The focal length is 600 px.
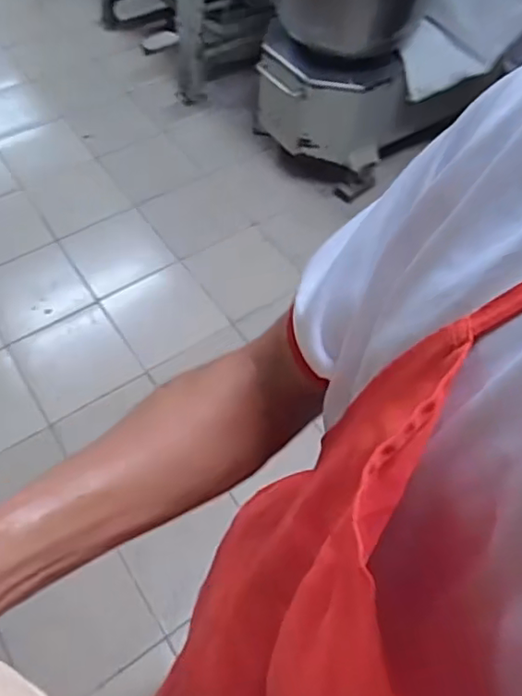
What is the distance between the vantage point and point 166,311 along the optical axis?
1.875 metres

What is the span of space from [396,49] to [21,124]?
1.511 m

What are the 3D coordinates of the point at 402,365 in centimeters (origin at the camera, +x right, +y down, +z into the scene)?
(6.3, 0.7, 27.6)

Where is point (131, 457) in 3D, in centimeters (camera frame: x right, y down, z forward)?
(-8.2, 6.9, 38.3)

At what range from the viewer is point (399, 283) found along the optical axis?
0.949 feet

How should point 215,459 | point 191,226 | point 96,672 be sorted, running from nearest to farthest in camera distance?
point 215,459 < point 96,672 < point 191,226

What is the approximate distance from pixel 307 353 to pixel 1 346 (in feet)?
5.148

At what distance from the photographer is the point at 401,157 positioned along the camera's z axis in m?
2.147

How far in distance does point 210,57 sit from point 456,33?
0.910m

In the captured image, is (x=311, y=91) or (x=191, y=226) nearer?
(x=311, y=91)

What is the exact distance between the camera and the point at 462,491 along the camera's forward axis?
0.780 feet

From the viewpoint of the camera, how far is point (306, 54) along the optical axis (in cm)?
164.9

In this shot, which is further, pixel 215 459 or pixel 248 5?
pixel 248 5

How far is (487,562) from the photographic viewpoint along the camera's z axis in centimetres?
22.5

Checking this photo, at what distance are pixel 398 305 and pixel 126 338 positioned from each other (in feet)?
5.256

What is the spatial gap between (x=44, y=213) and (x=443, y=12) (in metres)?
1.388

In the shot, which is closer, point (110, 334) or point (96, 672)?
point (96, 672)

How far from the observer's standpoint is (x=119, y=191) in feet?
6.680

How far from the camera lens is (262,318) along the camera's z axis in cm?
187.8

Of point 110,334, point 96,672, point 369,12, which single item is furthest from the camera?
point 110,334

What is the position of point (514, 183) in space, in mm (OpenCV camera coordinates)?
(102, -67, 249)

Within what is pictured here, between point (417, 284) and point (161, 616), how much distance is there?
1266mm

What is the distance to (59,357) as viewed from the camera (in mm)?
1730
